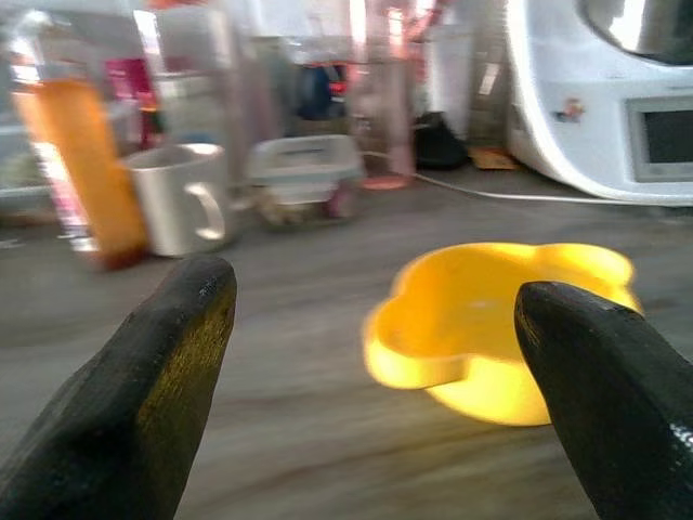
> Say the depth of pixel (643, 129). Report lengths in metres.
0.398
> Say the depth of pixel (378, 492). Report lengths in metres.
0.181
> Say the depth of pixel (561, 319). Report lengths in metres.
0.082
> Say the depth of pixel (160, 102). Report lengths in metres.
0.434
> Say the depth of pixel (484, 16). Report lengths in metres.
0.560
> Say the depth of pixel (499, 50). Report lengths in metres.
0.570
